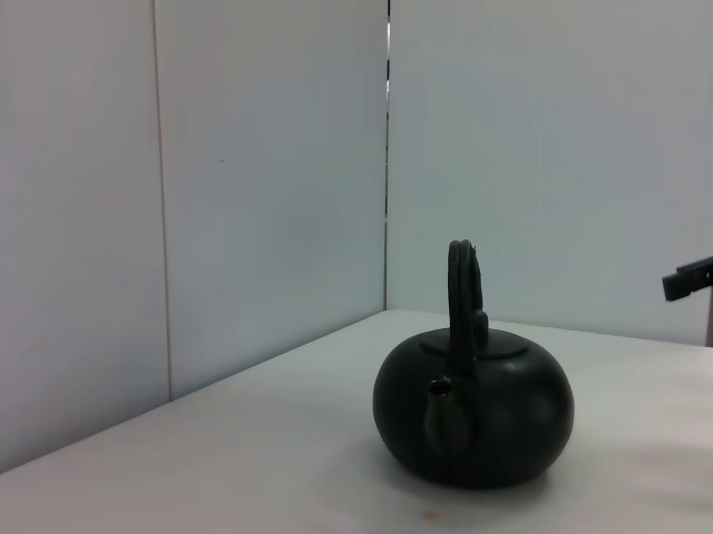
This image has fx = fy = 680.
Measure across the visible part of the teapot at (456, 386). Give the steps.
Physical span ≈ 11.5 cm
Endpoints: (384, 440), (523, 338)
Span in the image = √((523 − 384)² + (440 − 338)²) = 172 px
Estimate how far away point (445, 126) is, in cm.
88.3
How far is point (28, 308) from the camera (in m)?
0.494
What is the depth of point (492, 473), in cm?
42.0
